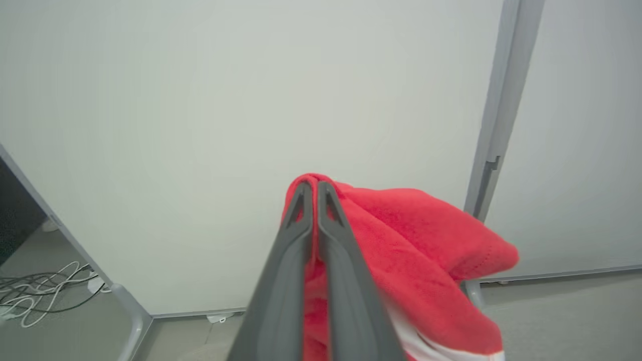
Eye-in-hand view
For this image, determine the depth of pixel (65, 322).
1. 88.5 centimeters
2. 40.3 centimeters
1

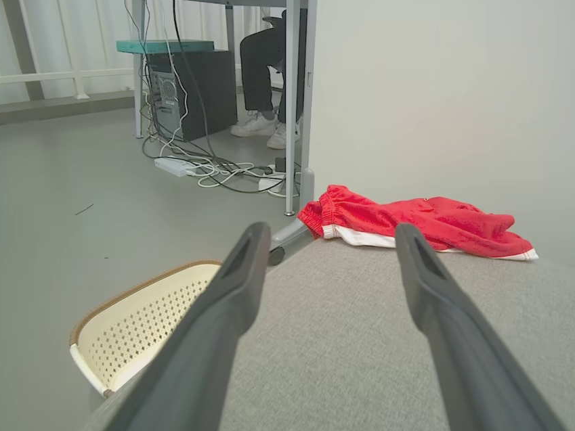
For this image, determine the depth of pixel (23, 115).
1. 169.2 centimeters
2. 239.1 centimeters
2

